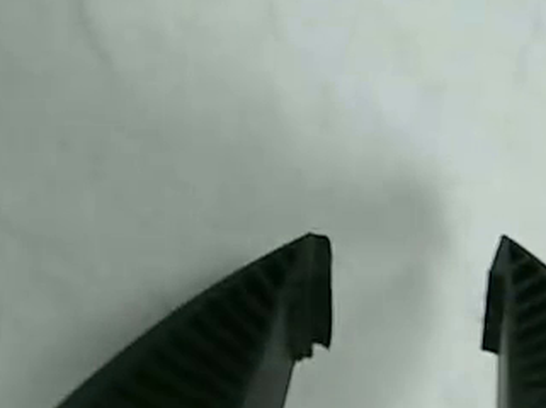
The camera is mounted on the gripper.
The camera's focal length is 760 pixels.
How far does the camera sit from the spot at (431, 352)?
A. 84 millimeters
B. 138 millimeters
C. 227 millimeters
B. 138 millimeters
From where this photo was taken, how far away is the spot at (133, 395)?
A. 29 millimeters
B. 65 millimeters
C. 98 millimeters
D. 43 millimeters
C. 98 millimeters
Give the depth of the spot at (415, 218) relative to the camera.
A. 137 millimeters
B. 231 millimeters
A. 137 millimeters
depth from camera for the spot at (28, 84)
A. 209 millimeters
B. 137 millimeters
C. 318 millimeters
B. 137 millimeters
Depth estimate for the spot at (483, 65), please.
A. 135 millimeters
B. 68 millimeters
A. 135 millimeters
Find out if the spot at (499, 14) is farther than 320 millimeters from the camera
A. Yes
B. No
B. No
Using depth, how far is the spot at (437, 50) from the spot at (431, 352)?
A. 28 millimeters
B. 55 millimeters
B. 55 millimeters
